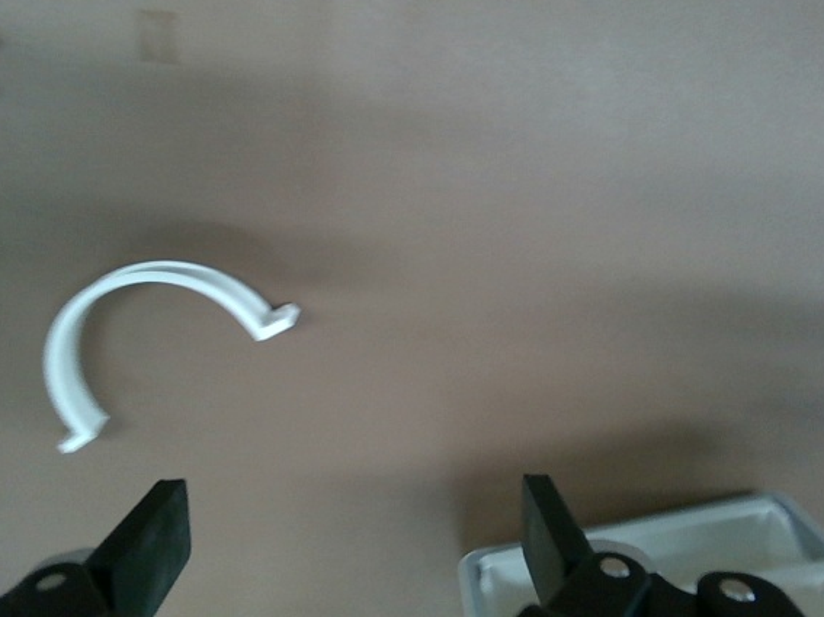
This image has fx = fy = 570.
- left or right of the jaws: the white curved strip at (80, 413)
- left
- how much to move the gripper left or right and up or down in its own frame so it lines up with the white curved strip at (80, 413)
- Left: 21.4cm / down: 5.7cm.
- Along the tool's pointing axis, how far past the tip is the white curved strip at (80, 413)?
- Approximately 23.0cm.
